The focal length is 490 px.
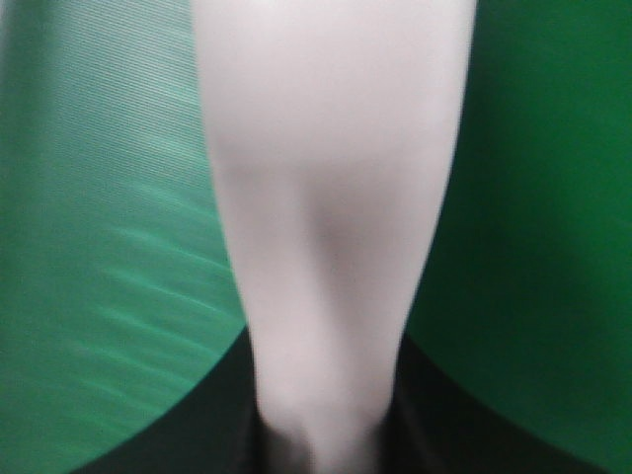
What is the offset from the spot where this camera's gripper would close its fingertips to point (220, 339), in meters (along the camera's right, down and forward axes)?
(-0.046, 0.026, 0.109)

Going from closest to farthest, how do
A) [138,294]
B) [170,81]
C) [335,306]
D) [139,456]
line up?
[139,456]
[335,306]
[170,81]
[138,294]

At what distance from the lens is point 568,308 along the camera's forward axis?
8.82 inches

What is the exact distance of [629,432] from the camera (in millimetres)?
242

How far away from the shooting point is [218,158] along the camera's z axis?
85mm

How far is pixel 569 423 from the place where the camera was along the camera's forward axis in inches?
9.49

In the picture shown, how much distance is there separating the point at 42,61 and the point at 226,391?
17.8 cm

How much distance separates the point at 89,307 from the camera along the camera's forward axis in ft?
0.74

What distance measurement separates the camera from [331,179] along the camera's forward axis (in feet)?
0.26

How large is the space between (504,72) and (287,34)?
0.503ft

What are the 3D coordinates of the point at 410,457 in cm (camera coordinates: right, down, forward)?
(1.2, 3.0, 6.2)

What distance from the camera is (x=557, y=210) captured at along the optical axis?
0.21 meters

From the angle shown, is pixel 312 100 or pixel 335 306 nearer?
pixel 312 100

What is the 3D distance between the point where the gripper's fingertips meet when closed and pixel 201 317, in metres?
0.12

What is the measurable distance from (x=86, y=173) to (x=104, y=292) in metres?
0.06

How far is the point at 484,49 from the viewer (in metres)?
0.20

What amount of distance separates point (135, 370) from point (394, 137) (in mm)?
203

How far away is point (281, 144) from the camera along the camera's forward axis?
80 mm

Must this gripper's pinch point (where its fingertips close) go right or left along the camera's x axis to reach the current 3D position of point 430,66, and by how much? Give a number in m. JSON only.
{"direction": "right", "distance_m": 0.018}

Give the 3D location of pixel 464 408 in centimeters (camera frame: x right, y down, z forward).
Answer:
(2.3, 3.0, 7.8)

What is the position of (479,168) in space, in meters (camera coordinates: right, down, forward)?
(0.069, -0.022, 0.208)

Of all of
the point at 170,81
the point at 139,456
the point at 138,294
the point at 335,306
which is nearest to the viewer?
the point at 139,456

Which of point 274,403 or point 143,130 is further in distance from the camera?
point 143,130

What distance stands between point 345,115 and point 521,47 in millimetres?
152

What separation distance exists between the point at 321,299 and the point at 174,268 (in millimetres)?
152

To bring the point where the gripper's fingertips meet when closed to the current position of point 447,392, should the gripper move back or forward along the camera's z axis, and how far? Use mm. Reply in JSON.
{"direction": "back", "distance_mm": 34}

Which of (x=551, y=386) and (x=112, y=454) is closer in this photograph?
(x=112, y=454)
